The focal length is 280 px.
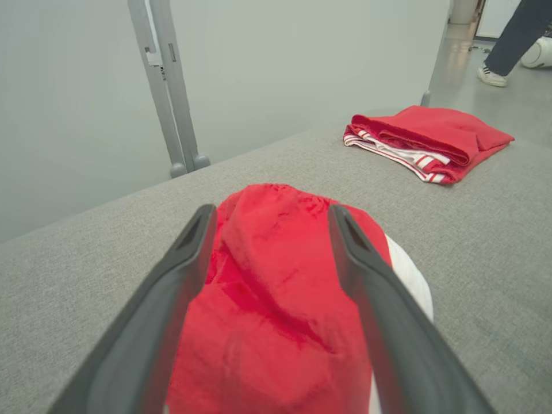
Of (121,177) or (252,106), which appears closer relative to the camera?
(121,177)

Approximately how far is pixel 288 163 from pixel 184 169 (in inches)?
14.88

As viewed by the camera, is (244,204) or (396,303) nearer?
(396,303)

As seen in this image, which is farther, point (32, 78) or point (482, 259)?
point (32, 78)

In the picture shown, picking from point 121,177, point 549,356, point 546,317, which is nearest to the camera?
point 549,356

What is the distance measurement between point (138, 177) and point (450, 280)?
2.037 feet

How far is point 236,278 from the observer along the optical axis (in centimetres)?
17.8

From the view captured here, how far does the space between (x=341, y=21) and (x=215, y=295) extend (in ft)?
2.85

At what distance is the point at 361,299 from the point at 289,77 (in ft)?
2.57

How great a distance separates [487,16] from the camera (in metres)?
2.88

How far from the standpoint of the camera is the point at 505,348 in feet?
0.67

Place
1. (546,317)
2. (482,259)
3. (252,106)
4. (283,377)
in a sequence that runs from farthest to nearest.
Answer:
(252,106) → (482,259) → (546,317) → (283,377)

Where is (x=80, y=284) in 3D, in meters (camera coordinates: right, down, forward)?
(-0.174, 0.069, 0.237)

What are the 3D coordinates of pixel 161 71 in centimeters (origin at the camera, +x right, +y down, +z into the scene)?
(-23.7, -28.2, 55.9)

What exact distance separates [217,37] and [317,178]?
17.55 inches

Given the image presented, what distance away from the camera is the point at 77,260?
0.861ft

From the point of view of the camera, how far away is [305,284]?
0.15m

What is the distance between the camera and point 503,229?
11.61 inches

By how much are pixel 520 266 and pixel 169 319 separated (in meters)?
0.31

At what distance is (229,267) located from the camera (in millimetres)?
185

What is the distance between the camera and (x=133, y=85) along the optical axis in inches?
21.07

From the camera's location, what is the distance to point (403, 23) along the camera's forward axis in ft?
2.98

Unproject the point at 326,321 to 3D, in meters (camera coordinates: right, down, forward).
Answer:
(0.024, 0.055, 0.137)
